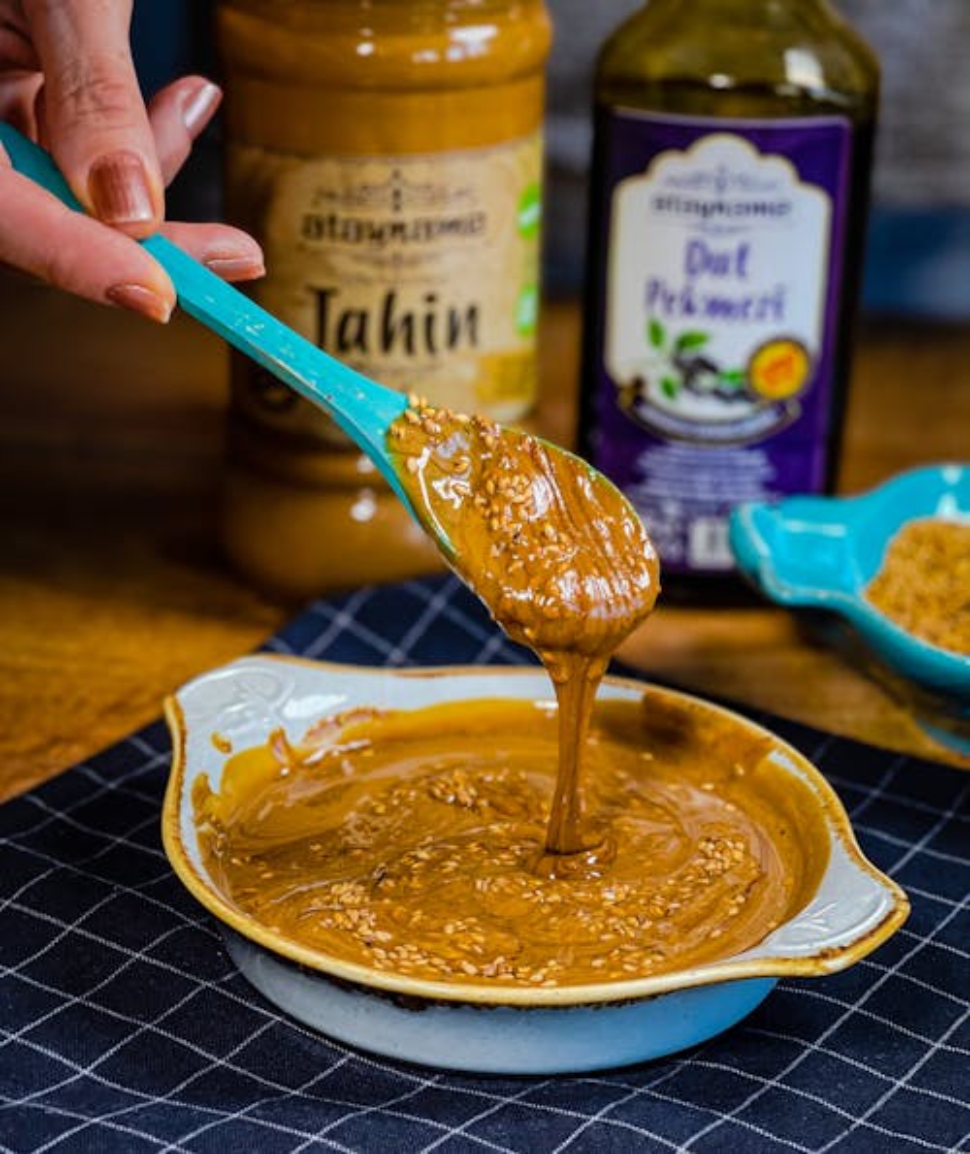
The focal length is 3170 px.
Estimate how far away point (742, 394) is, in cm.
81.6
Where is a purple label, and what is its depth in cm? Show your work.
Pixel: (716, 317)
Edges: (697, 569), (732, 123)
Apparent size = √((732 − 697)² + (569 − 123)²) = 447 px
Physical size ≈ 11.5 cm
Depth = focal length × physical size ÷ apparent size = 3170 × 11.5 ÷ 447 = 81.6 cm
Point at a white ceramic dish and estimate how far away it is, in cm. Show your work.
Pixel: (489, 1007)
Edges: (169, 798), (844, 966)
Apparent size = √((844 − 169)² + (966 − 798)²) = 696 px
Physical size ≈ 13.5 cm
Depth = focal length × physical size ÷ apparent size = 3170 × 13.5 ÷ 696 = 61.5 cm
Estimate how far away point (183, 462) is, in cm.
93.2
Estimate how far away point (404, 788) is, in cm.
69.5
